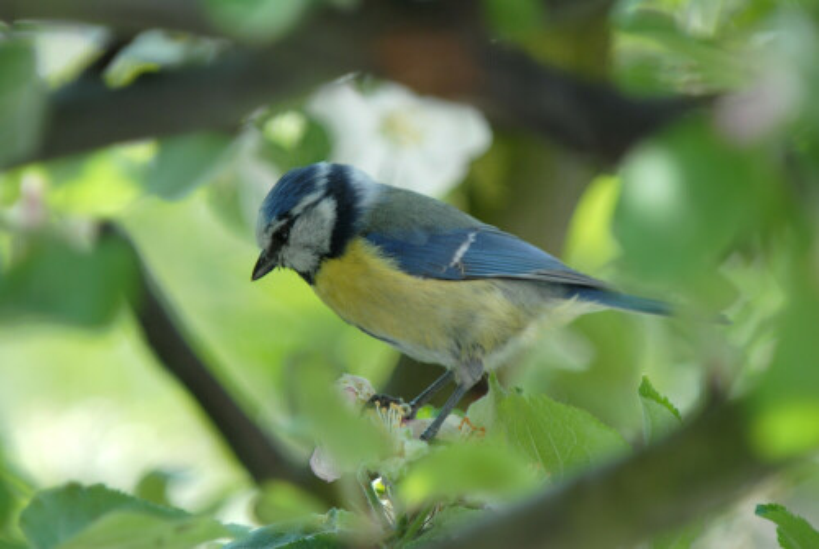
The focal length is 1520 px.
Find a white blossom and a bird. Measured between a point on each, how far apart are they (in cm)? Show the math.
White blossom: at (402, 135), depth ~ 38.3 cm
Bird: at (421, 274), depth ~ 39.0 cm
Difference in the image plane ~ 3.6 cm
Depth difference = 39.0 - 38.3 = 0.7 cm
Straight-line distance = sqrt(difference in the image plane**2 + depth difference**2) = sqrt(3.6**2 + 0.7**2) = 3.7 cm
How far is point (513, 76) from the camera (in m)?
0.378
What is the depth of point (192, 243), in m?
0.459
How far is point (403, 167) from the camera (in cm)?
38.3
